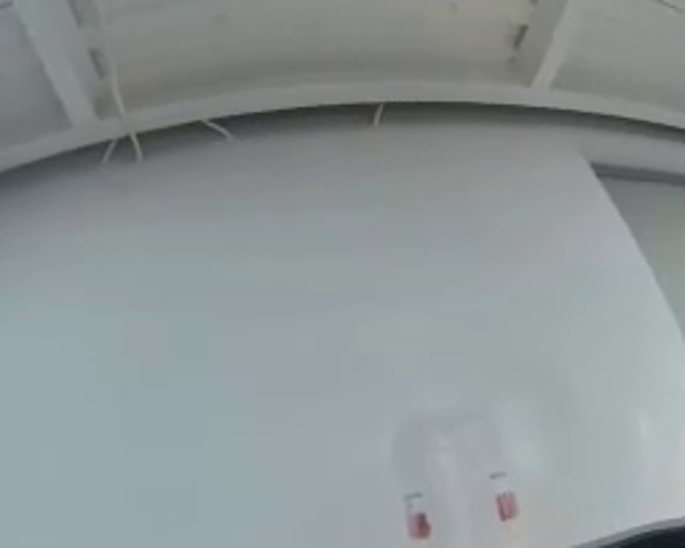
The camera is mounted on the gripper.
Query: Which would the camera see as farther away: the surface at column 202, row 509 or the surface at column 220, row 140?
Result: the surface at column 220, row 140
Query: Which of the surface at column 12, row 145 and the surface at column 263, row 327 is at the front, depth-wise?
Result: the surface at column 263, row 327
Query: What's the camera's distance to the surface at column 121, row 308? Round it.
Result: about 1.3 meters
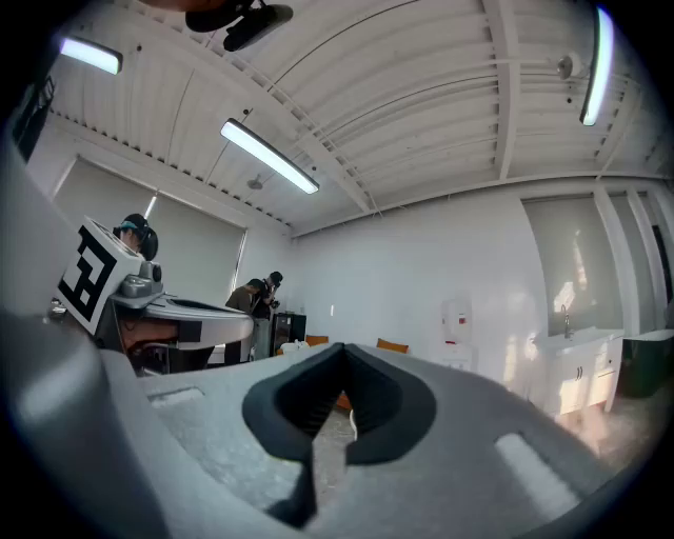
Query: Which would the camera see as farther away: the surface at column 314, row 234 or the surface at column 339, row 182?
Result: the surface at column 314, row 234
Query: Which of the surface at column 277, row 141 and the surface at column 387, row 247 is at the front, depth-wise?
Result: the surface at column 277, row 141
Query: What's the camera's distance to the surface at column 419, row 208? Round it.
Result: about 2.3 meters
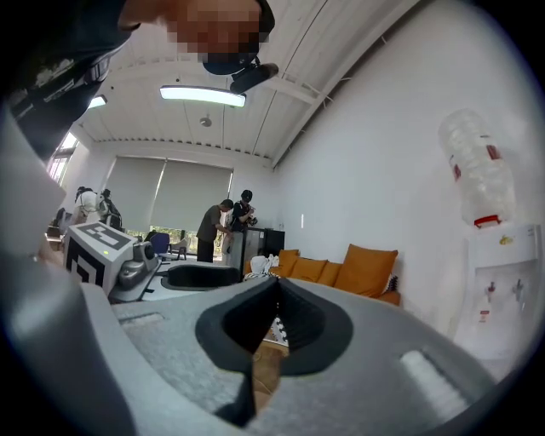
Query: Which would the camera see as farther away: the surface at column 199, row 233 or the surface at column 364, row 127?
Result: the surface at column 199, row 233
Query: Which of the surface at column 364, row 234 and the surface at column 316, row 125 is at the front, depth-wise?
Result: the surface at column 364, row 234
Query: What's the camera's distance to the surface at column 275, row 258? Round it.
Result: about 2.0 meters
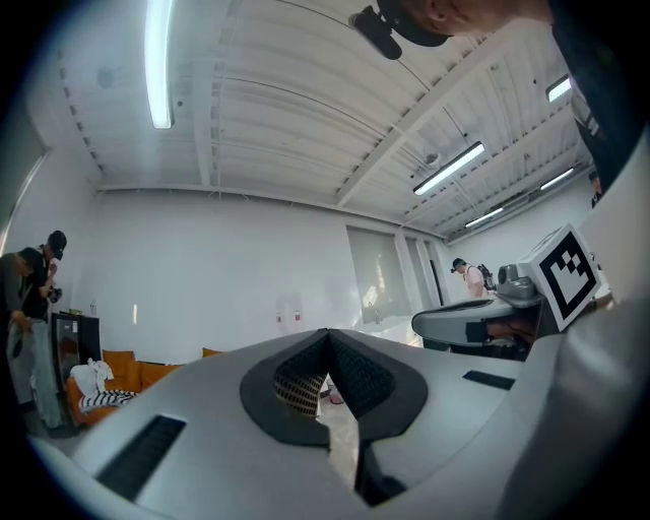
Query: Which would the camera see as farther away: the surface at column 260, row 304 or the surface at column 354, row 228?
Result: the surface at column 354, row 228
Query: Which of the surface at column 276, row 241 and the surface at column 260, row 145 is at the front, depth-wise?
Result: the surface at column 260, row 145
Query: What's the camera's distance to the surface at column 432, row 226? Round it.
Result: about 4.4 meters
